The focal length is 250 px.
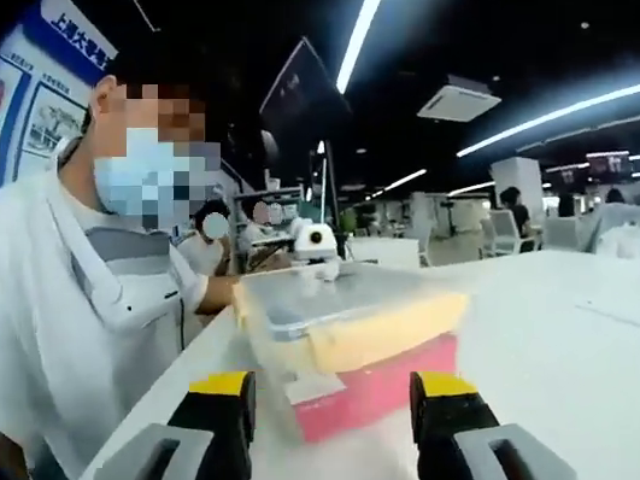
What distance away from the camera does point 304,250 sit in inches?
18.34

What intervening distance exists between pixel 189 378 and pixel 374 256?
1.967 metres

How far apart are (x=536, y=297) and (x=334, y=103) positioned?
799mm

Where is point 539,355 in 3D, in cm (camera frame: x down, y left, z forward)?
(10.9, -21.8, 16.4)

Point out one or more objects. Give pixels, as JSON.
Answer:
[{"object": "white shirt", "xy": [76, 316]}, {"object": "pink medicine box", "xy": [383, 386]}]

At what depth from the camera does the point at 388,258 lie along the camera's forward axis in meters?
2.087

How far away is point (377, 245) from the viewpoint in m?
2.105

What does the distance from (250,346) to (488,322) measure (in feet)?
1.051

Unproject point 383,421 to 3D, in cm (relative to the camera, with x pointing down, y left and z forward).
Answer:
(12.8, -4.5, 14.3)

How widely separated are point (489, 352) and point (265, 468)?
0.761 feet

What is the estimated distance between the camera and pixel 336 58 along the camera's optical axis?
87.71 inches

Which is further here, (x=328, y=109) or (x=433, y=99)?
(x=433, y=99)

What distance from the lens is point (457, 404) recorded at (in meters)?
0.068

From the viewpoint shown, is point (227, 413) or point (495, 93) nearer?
point (227, 413)

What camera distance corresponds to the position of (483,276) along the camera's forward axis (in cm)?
52.2

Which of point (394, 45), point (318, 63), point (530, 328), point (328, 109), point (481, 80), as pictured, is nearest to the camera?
point (530, 328)

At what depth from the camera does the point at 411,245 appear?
2085 mm

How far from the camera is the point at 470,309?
0.338m
